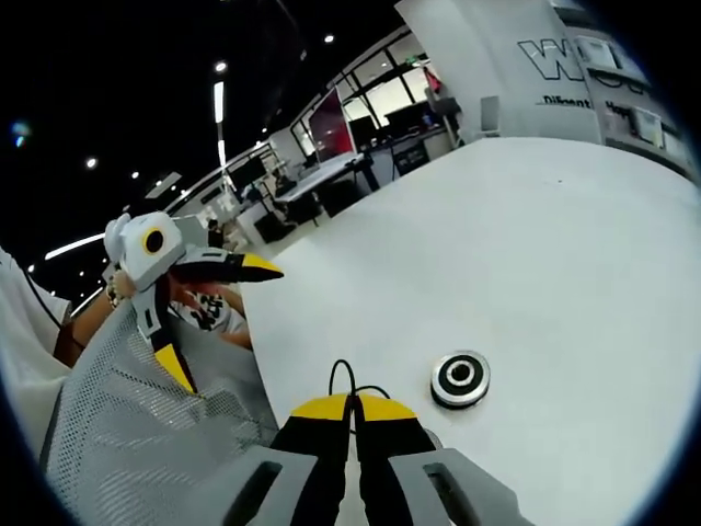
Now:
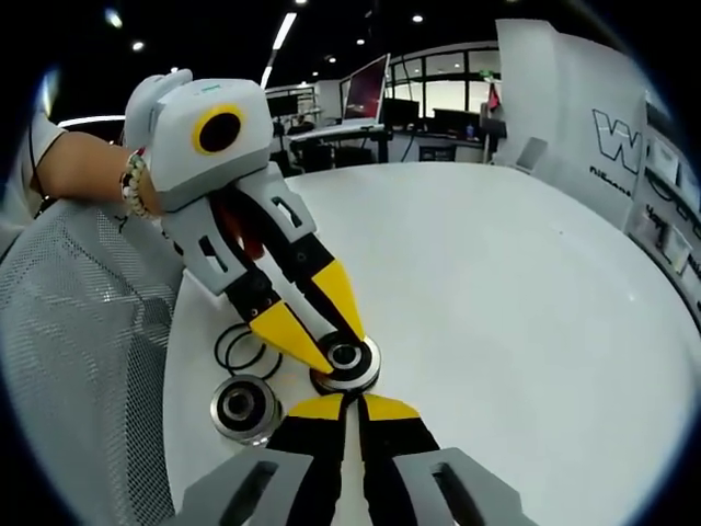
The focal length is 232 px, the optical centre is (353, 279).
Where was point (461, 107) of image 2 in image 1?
[408, 102]
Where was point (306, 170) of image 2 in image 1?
[298, 223]
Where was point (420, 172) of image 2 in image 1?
[410, 184]
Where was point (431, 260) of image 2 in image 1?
[478, 263]
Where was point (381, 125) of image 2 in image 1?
[361, 154]
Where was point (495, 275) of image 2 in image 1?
[532, 251]
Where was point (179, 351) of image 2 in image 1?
hidden
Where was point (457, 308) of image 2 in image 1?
[520, 294]
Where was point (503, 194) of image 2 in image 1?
[494, 170]
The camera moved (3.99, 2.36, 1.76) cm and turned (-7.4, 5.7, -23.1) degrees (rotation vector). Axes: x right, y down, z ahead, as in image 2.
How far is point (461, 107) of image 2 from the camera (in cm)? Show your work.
Same point in image 1: (408, 102)
Lens distortion: too large to triangulate
Estimated depth: about 234.3 cm
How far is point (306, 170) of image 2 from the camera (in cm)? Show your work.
Same point in image 1: (298, 223)
Lens distortion: too large to triangulate
Estimated depth: about 325.3 cm
